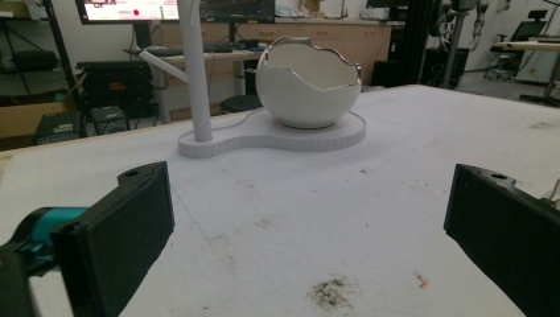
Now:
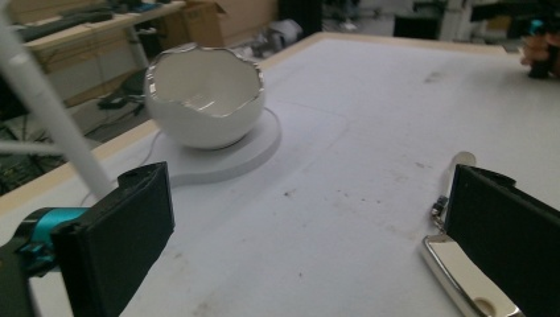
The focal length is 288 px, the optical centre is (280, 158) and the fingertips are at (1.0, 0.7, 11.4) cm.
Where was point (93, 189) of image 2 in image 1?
[196, 131]
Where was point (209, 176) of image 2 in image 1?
[292, 142]
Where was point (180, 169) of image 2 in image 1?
[268, 132]
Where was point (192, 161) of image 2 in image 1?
[279, 131]
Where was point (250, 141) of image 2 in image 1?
[334, 130]
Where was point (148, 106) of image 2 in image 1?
[257, 77]
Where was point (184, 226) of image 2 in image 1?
[261, 171]
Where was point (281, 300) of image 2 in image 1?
[343, 237]
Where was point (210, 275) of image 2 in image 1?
[277, 204]
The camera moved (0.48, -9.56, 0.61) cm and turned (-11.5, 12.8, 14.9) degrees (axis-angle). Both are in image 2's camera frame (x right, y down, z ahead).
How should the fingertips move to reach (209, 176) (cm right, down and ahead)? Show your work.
Match in image 1: (292, 142)
Lens distortion: small
Corrected for the turn = (292, 142) rotated by (11.5, -12.8, -14.9) degrees = (214, 88)
Disparity in y = 88 − 176 = -88 px
Pixels from centre = 88 − 158 = -70 px
Depth = (focal length × move down − pixels from centre × move ahead) / disparity = (288 × (-9.56) − (-70) × 0.61) / (-88) = (-2753.28 − (-42.7)) / (-88) = -2710.58 / (-88) = 30.8 cm
Right of the camera = (x − centre x) × depth / focal length = (209 − 280) × 30.8 / 288 = -7.6 cm
Down from the camera = (y − centre y) × depth / focal length = (176 − 158) × 30.8 / 288 = 1.9 cm
From the fingertips = (right, down, depth) − fingertips = (-7.6, 1.9, 30.8) − (1.0, 0.7, 11.4) = (-8.6, 1.2, 19.4) cm
Between the fingers? no
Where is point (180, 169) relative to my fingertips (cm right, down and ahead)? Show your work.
Match in image 1: (268, 132)
Lens distortion: small
Corrected for the turn = (268, 132) rotated by (11.5, -12.8, -14.9) degrees = (186, 83)
Disparity in y = 83 − 169 = -86 px
Pixels from centre = 83 − 158 = -75 px
Depth = (focal length × move down − pixels from centre × move ahead) / disparity = (288 × (-9.56) − (-75) × 0.61) / (-86) = (-2753.28 − (-45.75)) / (-86) = -2707.53 / (-86) = 31.5 cm
Right of the camera = (x − centre x) × depth / focal length = (180 − 280) × 31.5 / 288 = -10.9 cm
Down from the camera = (y − centre y) × depth / focal length = (169 − 158) × 31.5 / 288 = 1.2 cm
From the fingertips = (right, down, depth) − fingertips = (-10.9, 1.2, 31.5) − (1.0, 0.7, 11.4) = (-11.9, 0.5, 20.1) cm
Between the fingers? no
